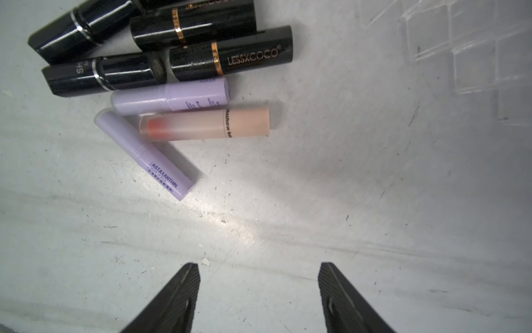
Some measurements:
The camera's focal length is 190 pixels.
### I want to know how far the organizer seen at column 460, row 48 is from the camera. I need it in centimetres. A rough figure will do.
13 cm

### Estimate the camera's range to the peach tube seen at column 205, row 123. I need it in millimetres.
132 mm

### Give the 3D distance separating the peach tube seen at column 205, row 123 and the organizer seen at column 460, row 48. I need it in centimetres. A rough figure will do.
18 cm

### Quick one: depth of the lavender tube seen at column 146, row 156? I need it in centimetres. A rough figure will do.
14 cm

